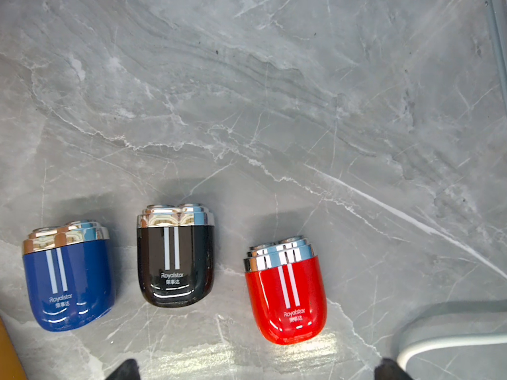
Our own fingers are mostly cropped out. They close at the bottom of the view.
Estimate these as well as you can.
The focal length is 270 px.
Determine if the end effector, advanced 0.1 m along its pointing direction, would still be short of the blue shaver. Return a boolean.
False
You're trying to reach the blue shaver. Move left or right?
left
